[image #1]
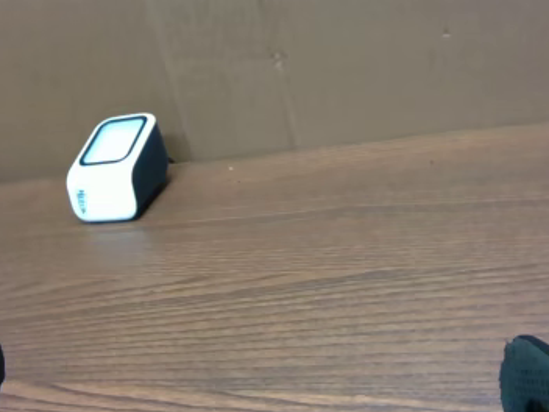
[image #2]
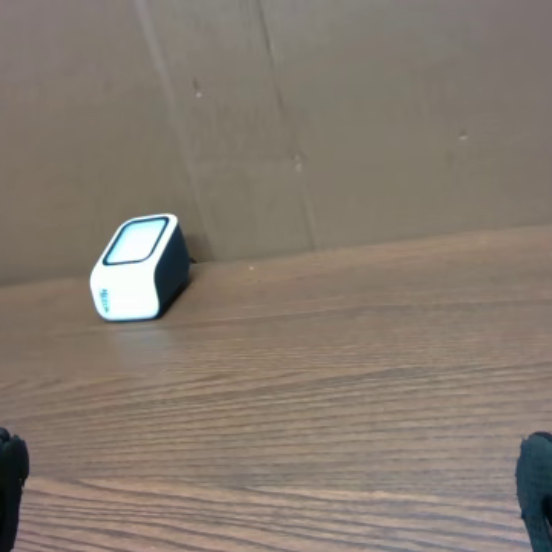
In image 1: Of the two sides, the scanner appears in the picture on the left.
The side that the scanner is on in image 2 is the left.
